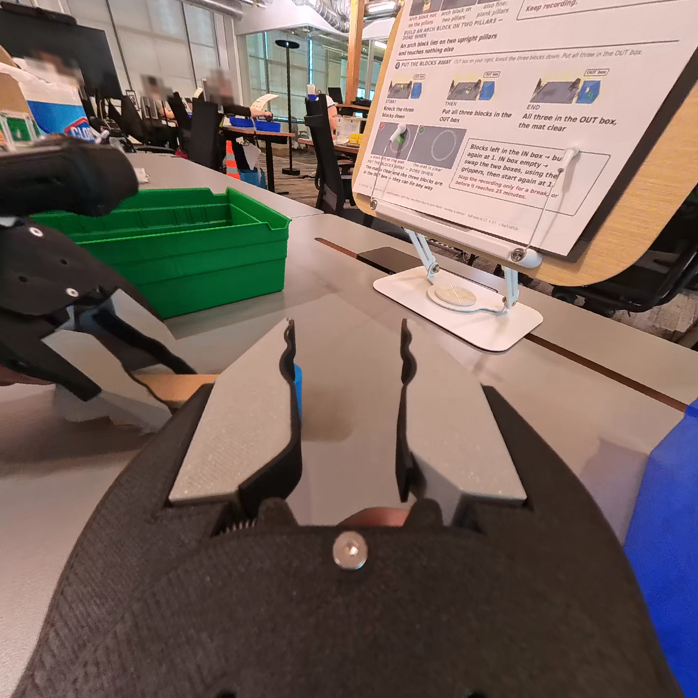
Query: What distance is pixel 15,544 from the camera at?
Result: In camera coordinates, pixel 15,544 has a depth of 17 centimeters.
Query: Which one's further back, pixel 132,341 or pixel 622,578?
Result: Between pixel 132,341 and pixel 622,578, the one lying at greater depth is pixel 132,341.
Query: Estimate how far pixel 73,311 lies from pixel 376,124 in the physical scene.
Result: The estimated distance from pixel 73,311 to pixel 376,124 is 39 centimeters.
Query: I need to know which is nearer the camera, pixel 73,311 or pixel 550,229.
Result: Comparing pixel 73,311 with pixel 550,229, the nearer to the camera is pixel 73,311.
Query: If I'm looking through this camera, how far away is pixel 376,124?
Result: Pixel 376,124 sits 38 centimeters from the camera.
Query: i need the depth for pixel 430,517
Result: The z-distance from the camera to pixel 430,517 is 6 centimeters.
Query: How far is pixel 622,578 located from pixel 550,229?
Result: The 3D distance between pixel 622,578 and pixel 550,229 comes to 29 centimeters.
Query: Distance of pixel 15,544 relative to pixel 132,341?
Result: The segment joining pixel 132,341 and pixel 15,544 has a length of 13 centimeters.
